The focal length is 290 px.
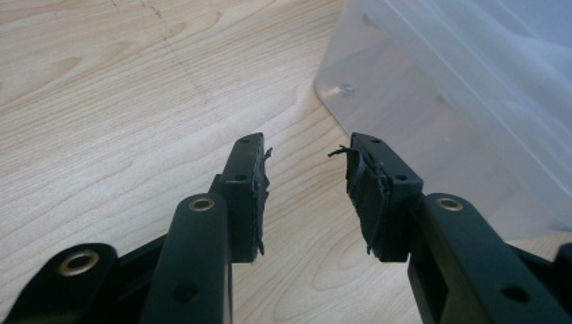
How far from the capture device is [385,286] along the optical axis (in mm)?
189

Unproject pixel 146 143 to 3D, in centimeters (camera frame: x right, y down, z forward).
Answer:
(-9.5, -1.3, 19.9)

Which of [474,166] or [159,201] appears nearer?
[474,166]

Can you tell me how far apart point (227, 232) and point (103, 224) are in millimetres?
146

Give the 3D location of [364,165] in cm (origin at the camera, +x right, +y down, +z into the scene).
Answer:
(2.6, 0.1, 9.5)

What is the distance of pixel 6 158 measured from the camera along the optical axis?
0.590 feet

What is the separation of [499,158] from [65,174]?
24.2cm

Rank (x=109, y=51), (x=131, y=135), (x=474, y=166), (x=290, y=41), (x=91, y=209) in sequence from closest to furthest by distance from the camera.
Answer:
(x=474, y=166), (x=91, y=209), (x=131, y=135), (x=109, y=51), (x=290, y=41)

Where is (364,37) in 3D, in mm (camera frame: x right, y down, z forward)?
(46, -73, 171)

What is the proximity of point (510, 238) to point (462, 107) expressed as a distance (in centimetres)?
7.7

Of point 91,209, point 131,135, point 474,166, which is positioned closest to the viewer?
point 474,166

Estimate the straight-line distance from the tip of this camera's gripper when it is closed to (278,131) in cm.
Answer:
11.4

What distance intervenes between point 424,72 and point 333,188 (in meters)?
0.099

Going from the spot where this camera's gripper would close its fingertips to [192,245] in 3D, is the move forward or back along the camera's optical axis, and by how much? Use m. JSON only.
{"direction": "back", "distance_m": 0.045}

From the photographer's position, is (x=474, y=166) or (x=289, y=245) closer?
(x=474, y=166)

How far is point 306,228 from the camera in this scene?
0.641 feet

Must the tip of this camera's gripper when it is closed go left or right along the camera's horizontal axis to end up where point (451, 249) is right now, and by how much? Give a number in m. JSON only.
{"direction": "right", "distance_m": 0.028}

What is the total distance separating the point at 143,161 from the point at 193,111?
50mm

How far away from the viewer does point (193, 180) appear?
7.67 inches

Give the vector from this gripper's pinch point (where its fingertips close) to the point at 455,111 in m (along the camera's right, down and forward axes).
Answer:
(0.079, -0.020, 0.036)

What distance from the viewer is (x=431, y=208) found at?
0.071 meters

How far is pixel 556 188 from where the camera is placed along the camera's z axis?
115 mm

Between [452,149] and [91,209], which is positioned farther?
[91,209]

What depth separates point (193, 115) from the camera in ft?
0.699

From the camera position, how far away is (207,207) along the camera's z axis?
3.05 inches

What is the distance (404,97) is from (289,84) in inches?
3.93

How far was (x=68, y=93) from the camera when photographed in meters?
0.203
